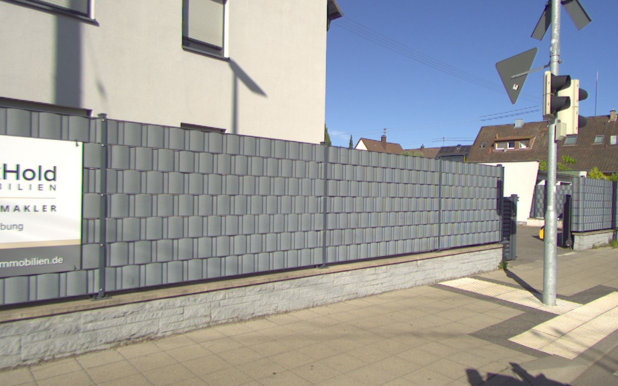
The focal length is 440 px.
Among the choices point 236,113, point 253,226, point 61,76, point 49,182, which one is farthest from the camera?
point 236,113

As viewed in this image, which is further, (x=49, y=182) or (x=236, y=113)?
(x=236, y=113)

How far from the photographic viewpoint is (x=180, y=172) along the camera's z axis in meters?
4.14

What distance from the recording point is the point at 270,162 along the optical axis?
478cm

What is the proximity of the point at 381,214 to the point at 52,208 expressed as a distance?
155 inches

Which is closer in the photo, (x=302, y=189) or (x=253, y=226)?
(x=253, y=226)

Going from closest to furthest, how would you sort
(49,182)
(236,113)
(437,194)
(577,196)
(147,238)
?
(49,182) → (147,238) → (437,194) → (236,113) → (577,196)

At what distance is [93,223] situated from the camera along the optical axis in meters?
3.64

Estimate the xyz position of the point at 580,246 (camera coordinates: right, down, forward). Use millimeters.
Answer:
(7261, 1383, 11455)

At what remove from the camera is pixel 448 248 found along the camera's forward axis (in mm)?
7154

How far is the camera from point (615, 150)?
1302 inches

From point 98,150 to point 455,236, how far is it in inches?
220

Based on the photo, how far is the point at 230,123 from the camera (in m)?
10.2

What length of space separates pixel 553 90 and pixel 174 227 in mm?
5023

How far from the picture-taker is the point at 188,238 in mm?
4156

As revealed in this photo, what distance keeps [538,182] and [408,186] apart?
18.5m

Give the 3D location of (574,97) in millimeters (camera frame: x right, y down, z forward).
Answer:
(3672, -1271, 5944)

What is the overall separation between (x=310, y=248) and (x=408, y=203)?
1.94 meters

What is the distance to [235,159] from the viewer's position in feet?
14.7

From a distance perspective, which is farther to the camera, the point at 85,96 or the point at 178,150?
the point at 85,96

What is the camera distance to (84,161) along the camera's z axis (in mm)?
3572

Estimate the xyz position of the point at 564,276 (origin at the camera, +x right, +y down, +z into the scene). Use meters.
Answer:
(4.58, 1.44, 7.67)

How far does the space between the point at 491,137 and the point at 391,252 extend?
5516 cm
